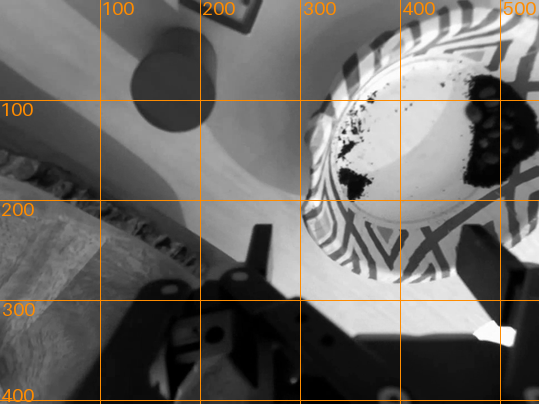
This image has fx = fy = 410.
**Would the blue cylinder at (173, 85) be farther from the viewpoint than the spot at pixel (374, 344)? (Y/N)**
Y

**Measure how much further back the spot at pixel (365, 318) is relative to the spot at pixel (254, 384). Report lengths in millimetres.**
204 millimeters

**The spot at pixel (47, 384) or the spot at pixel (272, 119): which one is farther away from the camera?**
The spot at pixel (47, 384)

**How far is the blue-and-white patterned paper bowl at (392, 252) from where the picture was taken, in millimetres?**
240 millimeters

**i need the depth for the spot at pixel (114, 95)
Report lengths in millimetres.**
208 millimeters

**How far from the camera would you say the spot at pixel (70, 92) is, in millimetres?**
205 millimeters

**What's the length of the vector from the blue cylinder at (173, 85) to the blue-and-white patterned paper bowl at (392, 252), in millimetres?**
157 millimeters

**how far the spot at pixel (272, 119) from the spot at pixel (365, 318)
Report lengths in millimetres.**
175 millimeters

